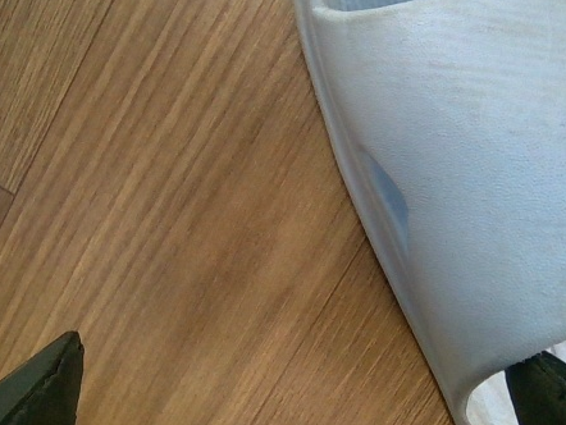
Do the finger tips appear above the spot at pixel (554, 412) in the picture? yes
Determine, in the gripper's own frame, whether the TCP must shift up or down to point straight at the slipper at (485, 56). up
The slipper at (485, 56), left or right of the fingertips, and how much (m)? 0.038 metres right
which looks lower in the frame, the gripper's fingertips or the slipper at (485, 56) the gripper's fingertips
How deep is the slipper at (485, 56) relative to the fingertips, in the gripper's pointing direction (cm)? 2.8 centimetres
